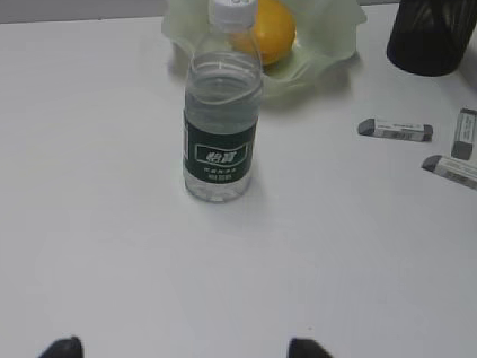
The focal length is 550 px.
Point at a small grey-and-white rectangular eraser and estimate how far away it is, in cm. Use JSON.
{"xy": [369, 128], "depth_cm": 53.1}
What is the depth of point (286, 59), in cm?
61.4
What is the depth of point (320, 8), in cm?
61.1
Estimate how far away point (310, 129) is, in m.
0.543
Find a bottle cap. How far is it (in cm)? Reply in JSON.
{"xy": [233, 1], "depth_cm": 36.2}
